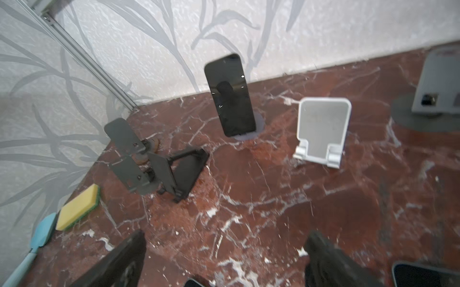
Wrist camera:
- The dark phone at (224,73): how wide? Tell me briefly.
- Something like 7.0cm.
- Which has the lower depth value, the dark phone at (224,73) or the grey round-based phone stand at (253,135)? Answer in a sentence.
- That's the dark phone.
